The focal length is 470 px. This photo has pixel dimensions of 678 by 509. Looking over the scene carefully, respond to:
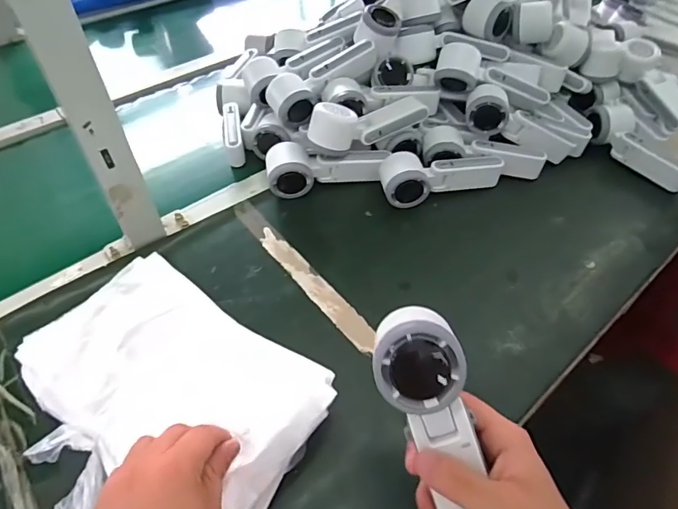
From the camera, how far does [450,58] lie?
2.071 ft

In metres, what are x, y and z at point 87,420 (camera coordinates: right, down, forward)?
(-0.201, 0.131, 0.398)

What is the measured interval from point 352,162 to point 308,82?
5.19 inches

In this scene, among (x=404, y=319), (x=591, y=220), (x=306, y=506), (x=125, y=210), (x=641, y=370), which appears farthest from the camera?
(x=641, y=370)

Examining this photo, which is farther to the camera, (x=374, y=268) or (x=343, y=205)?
(x=343, y=205)

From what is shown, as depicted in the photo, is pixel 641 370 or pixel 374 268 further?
pixel 641 370

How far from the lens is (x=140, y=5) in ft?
3.312

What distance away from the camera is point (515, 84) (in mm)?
640

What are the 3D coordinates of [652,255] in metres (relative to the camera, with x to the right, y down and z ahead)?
(0.386, 0.000, 0.574)

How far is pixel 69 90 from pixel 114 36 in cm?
78.9

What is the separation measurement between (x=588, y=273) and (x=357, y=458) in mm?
345

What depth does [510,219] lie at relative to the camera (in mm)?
619

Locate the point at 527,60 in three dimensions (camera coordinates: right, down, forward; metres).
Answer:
(0.287, -0.296, 0.683)

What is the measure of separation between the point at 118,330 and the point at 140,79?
0.927 meters

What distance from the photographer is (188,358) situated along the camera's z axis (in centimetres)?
44.0

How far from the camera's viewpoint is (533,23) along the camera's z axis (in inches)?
27.08

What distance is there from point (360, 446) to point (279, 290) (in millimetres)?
185

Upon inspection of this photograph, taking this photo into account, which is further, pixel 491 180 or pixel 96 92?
pixel 491 180

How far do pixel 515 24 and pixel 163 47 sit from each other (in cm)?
84.0

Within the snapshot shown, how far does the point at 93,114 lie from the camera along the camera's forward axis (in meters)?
0.427

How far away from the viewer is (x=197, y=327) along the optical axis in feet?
1.501

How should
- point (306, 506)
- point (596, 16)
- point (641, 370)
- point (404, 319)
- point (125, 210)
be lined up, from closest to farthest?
point (404, 319) → point (306, 506) → point (125, 210) → point (596, 16) → point (641, 370)

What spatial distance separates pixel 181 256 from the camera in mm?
557
